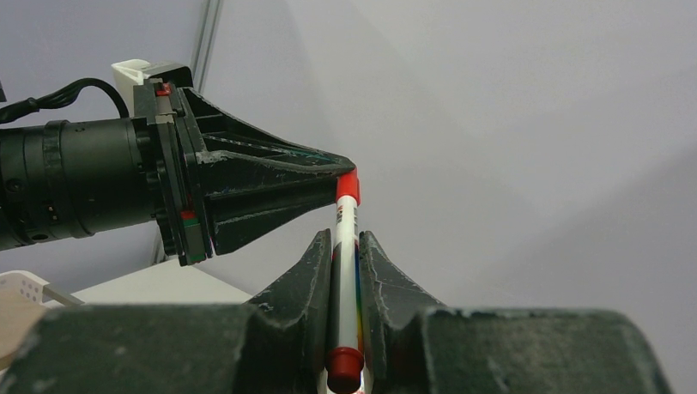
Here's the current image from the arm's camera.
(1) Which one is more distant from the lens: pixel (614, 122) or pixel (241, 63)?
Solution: Pixel (241, 63) is the more distant one.
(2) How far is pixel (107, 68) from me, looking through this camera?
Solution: It's about 69.5 centimeters away.
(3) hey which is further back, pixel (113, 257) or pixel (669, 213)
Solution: Pixel (113, 257) is farther.
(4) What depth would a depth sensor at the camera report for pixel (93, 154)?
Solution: Close to 17.0 centimeters.
